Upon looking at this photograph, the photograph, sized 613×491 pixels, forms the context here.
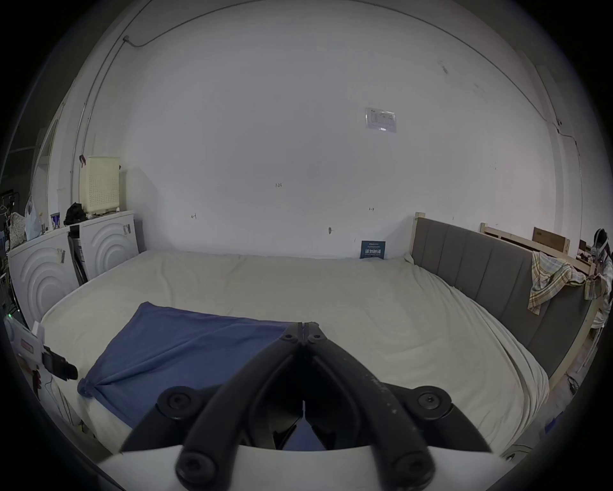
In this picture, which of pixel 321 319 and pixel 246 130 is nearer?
pixel 321 319

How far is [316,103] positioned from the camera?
3.122ft

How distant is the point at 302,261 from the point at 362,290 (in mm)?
438

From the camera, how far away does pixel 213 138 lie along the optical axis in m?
1.006

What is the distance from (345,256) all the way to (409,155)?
0.854 meters

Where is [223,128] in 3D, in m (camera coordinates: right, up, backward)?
(-0.574, 0.807, -0.989)

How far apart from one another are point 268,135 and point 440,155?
4.106ft

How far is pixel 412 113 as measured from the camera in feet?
3.087

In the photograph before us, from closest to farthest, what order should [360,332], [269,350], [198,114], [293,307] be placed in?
[269,350], [360,332], [293,307], [198,114]

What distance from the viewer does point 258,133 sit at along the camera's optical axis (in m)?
1.008

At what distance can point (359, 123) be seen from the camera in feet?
3.234

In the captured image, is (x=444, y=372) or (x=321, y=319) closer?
(x=444, y=372)

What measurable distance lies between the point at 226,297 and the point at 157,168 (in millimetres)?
1273

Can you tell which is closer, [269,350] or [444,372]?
[269,350]

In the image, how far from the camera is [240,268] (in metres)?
0.904

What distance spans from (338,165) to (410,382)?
44.36 inches

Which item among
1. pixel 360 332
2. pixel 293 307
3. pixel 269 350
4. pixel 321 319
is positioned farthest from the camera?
pixel 293 307

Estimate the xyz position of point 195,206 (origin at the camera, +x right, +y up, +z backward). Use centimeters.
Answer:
(-80.1, 28.1, -112.9)

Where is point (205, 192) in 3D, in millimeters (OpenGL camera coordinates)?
(-708, 373, -1104)

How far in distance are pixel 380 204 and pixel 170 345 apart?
50.43 inches

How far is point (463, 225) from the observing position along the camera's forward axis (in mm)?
1144

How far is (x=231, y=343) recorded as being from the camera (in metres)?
0.406

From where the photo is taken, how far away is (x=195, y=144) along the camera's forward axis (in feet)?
3.316
